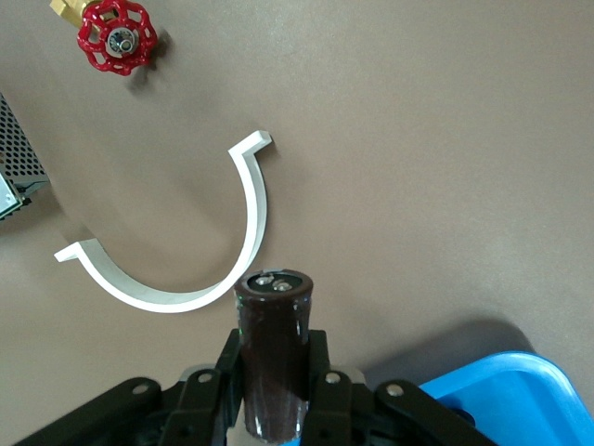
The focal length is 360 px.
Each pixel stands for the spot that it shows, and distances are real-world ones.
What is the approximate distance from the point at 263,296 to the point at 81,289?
269 mm

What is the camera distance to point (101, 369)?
0.334m

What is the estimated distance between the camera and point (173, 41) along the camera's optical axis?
0.862 ft

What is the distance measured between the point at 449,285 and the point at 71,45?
13.44 inches

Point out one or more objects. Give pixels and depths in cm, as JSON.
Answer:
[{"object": "electrolytic capacitor", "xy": [272, 358], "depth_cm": 12.9}, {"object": "white curved bracket", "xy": [258, 206], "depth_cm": 25.3}]

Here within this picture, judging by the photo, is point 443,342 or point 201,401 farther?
point 443,342

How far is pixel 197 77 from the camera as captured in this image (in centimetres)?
26.5

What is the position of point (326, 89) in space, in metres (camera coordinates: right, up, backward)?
(0.018, 0.096, -0.251)

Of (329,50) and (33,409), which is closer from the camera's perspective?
(329,50)

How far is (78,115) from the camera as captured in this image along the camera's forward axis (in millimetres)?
288

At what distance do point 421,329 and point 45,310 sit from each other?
335mm

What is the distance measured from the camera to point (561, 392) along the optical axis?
234 mm

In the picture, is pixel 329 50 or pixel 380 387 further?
pixel 329 50

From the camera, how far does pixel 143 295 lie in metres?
0.289

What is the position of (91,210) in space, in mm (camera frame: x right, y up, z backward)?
(-177, 14, -302)

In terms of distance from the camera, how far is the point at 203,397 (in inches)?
4.17

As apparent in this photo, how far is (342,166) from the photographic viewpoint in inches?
10.23

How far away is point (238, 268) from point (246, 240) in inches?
0.90
